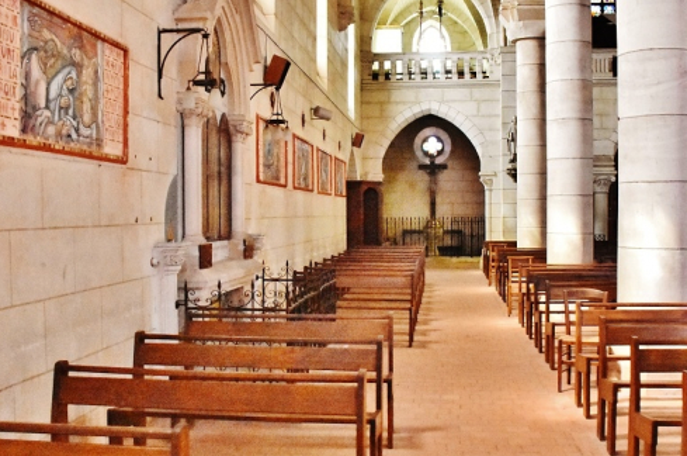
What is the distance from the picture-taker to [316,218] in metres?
14.5

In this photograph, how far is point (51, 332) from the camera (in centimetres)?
429

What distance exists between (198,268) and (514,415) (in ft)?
9.94

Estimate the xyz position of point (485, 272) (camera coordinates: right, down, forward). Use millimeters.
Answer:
(3632, 1132, 18509)

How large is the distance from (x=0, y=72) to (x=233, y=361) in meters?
2.10

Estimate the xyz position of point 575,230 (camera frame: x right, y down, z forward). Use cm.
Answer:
(358, 3, 1115)

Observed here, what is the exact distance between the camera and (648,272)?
6687mm

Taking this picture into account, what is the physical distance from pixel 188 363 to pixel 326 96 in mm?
11159

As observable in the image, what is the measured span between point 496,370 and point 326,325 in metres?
2.90

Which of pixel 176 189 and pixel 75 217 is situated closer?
pixel 75 217

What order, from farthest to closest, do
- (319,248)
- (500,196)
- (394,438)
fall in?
(500,196) > (319,248) > (394,438)

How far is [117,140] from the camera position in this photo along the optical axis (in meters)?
5.17

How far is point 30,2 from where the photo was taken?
159 inches

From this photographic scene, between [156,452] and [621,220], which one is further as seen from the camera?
[621,220]

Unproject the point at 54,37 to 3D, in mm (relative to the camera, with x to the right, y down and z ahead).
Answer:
(-1692, -1114, 4282)

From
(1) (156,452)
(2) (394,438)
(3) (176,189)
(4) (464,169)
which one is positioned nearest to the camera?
(1) (156,452)

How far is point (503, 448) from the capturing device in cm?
505

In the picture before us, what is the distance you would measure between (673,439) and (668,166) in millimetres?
2609

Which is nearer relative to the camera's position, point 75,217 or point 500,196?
point 75,217

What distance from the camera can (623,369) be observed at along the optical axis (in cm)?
671

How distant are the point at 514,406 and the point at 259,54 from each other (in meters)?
4.70

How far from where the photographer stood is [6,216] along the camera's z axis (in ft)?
12.6

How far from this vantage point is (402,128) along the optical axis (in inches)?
972
